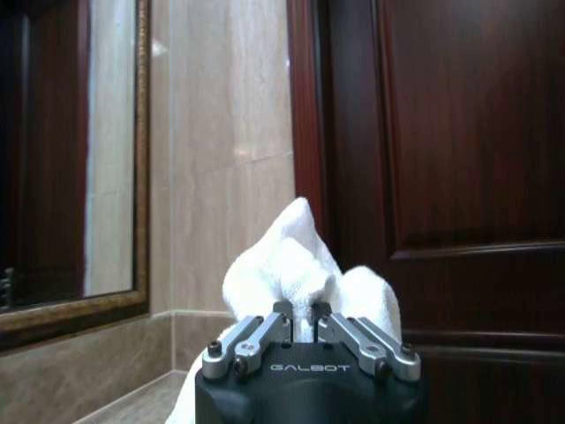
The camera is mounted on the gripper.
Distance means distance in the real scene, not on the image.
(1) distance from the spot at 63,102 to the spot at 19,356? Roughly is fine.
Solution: Approximately 101 cm
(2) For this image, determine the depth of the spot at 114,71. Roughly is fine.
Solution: Approximately 97 cm
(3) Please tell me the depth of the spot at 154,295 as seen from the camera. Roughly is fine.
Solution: Approximately 75 cm
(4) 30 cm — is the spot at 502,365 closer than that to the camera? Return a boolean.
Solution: False
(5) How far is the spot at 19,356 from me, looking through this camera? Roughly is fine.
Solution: Approximately 48 cm
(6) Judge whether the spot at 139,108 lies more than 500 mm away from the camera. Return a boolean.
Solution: True
